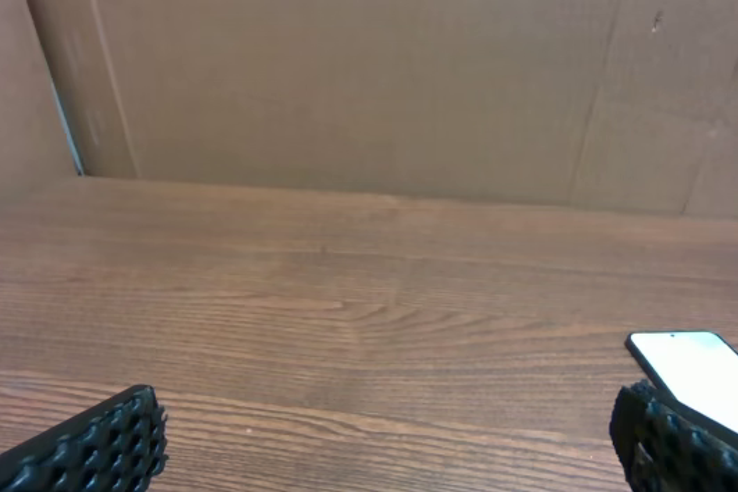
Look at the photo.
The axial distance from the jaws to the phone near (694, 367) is 18.9 centimeters.
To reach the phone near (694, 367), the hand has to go right.
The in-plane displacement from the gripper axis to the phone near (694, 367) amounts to 23.3 centimeters right and 15.1 centimeters down.
